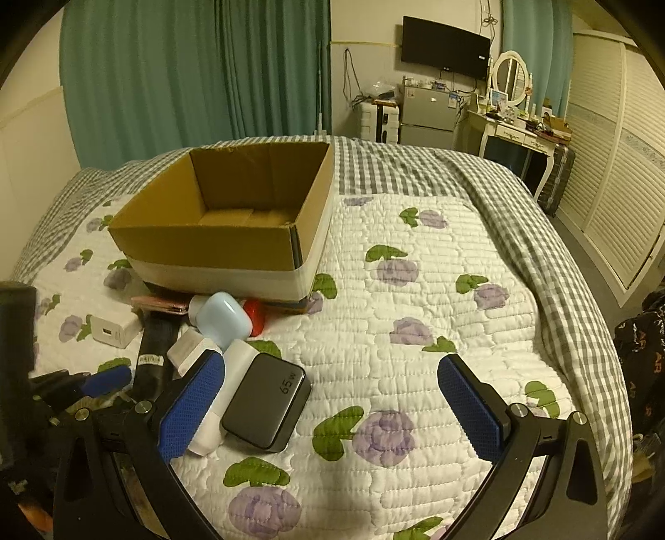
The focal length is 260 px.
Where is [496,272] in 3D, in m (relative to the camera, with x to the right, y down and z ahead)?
(0.208, -0.008, 0.279)

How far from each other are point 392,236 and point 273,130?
2192 millimetres

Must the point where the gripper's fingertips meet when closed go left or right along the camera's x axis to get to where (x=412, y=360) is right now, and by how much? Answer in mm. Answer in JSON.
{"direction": "right", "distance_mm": 64}

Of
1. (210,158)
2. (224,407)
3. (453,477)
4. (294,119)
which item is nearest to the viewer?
(453,477)

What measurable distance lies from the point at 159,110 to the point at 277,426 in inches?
66.99

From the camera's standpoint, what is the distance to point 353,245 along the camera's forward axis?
319 mm

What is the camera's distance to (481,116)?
135.8cm

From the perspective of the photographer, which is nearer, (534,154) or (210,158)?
(210,158)

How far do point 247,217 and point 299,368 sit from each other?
26.4 centimetres

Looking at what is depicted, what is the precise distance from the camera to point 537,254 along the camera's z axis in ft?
0.923

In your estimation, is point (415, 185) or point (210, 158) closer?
point (210, 158)

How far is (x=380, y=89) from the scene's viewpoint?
1399 millimetres

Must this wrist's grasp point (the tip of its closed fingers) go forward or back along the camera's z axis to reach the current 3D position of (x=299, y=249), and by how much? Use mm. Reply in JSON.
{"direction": "forward", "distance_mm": 63}

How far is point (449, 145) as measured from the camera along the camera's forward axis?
1.605 meters

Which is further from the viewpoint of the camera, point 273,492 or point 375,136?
point 375,136

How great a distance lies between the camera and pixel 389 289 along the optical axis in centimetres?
27.3

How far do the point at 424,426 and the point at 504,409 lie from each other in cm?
11.0

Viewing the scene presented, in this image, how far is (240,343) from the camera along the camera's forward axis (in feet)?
0.627

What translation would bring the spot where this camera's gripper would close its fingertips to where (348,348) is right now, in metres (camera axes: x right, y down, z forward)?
(0.013, 0.023, 0.085)

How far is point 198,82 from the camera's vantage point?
4.141 feet

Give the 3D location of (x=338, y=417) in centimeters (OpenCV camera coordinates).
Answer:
(0.4, 10.1, 16.8)

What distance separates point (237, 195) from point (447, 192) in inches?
13.71

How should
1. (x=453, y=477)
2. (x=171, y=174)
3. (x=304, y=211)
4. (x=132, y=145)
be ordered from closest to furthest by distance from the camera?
(x=453, y=477) < (x=304, y=211) < (x=171, y=174) < (x=132, y=145)

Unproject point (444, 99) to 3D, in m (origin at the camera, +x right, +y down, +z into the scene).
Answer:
(0.785, -1.258, 1.346)

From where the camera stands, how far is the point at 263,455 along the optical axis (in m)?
0.151

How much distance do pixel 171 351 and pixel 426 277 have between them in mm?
278

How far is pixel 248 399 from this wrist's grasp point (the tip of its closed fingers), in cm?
7.7
